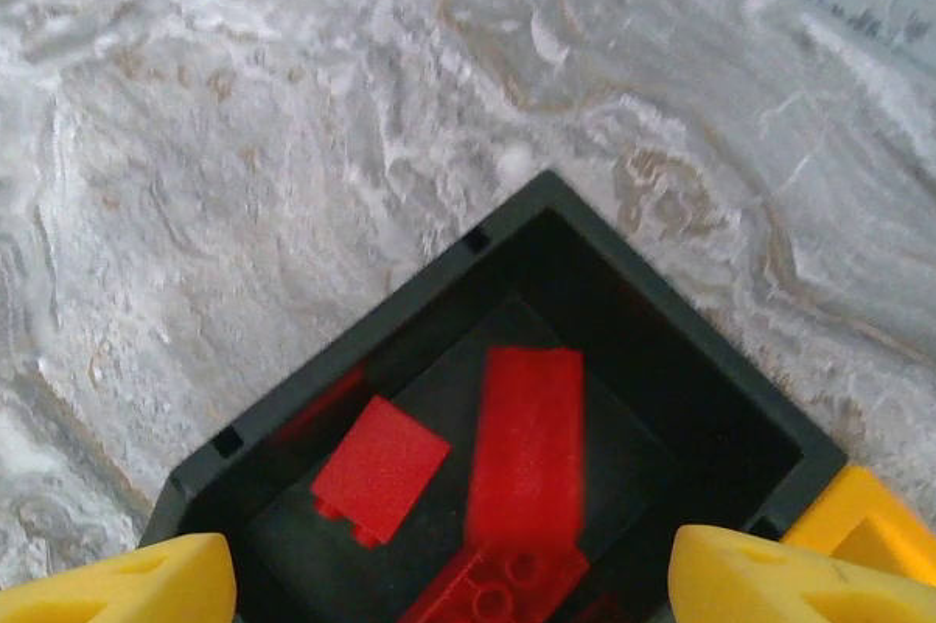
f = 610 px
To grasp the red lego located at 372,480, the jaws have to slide left.
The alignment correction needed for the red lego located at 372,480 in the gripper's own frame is 2.5 cm left and 6.1 cm down.
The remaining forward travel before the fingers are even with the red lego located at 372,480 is 9.4 cm.
